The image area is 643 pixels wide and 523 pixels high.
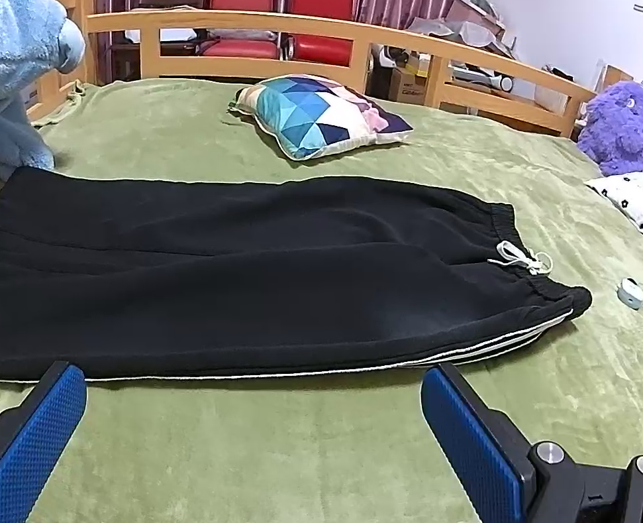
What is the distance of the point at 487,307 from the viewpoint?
0.514m

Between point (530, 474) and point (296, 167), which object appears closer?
point (530, 474)

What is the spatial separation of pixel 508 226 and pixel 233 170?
527 millimetres

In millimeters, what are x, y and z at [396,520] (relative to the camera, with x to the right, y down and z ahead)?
(76, 226, 305)

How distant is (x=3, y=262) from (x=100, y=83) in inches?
36.79

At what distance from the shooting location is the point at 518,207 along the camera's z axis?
33.04 inches

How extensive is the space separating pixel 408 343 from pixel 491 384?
0.134 m

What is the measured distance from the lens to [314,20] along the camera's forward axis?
3.490ft

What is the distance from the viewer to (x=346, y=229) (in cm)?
63.1

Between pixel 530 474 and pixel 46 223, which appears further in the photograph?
pixel 46 223

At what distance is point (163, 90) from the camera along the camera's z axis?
3.416 ft

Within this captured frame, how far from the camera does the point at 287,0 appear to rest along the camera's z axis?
6.866 feet

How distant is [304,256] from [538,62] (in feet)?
7.046

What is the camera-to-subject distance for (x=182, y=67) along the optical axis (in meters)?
1.103

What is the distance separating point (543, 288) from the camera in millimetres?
570

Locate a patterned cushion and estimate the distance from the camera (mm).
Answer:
[319,115], 828 mm

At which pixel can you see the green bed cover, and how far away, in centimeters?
(260, 439), 34.1 centimeters

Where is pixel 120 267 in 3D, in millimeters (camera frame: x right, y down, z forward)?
(-260, 9, 484)

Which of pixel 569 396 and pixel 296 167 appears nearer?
pixel 569 396
